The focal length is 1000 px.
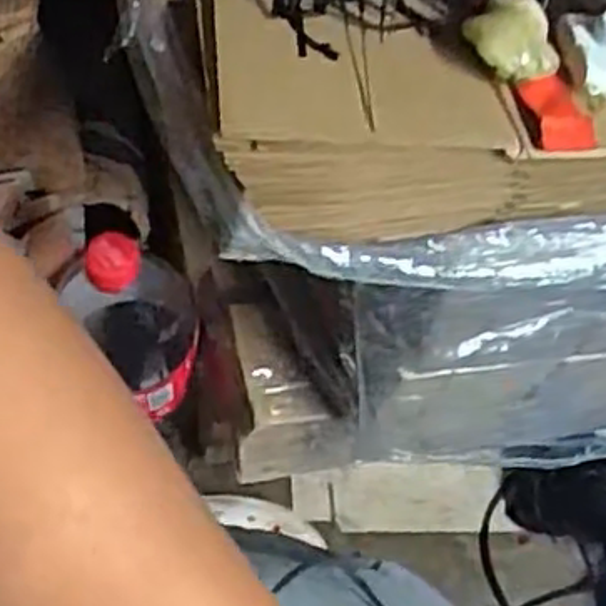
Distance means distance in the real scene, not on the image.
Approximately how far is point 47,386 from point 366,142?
0.213 metres

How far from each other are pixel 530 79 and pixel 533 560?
0.497 metres

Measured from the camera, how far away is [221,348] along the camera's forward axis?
0.665 metres

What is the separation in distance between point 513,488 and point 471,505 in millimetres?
36

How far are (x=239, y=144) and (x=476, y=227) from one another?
114mm

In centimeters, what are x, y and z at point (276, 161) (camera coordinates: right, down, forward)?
(-1.1, -5.9, 41.1)

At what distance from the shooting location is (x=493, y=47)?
1.389 feet

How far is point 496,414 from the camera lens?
594mm

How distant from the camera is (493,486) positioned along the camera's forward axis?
824 millimetres

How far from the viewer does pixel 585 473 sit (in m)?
0.778

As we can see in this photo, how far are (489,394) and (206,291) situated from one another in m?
0.198

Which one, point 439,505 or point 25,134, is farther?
point 439,505

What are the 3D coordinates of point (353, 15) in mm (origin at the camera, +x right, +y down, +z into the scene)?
(22, -127, 436)

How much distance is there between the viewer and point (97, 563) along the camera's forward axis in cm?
23.2

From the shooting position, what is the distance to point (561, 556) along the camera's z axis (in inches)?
32.37

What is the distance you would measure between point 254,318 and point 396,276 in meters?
0.226

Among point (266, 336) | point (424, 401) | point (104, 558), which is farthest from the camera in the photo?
point (266, 336)

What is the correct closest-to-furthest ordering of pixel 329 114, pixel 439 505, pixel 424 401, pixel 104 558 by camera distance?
pixel 104 558 < pixel 329 114 < pixel 424 401 < pixel 439 505

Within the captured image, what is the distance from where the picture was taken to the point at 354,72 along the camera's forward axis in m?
0.421

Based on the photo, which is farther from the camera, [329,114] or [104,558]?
[329,114]

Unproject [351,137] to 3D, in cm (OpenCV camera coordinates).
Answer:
(2.0, -6.8, 41.2)

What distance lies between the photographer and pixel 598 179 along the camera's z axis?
1.449ft

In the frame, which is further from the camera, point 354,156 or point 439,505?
point 439,505
